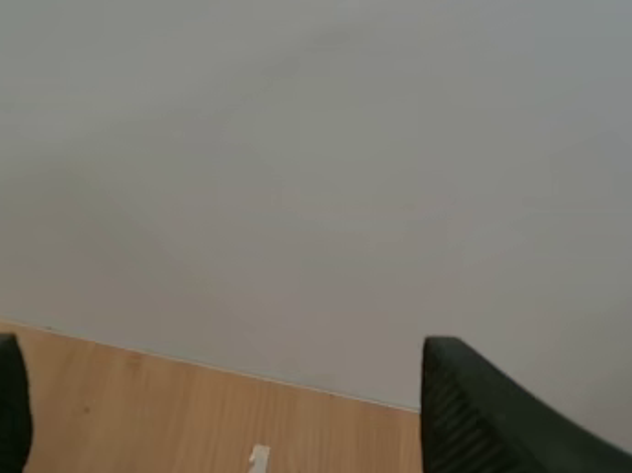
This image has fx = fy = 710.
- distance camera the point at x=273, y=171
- about 439 mm
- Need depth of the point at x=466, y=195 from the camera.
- about 434 mm
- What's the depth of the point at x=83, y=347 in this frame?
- about 564 mm
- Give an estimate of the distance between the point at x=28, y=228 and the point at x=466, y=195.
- about 302 mm
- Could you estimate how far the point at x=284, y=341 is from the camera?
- about 543 mm
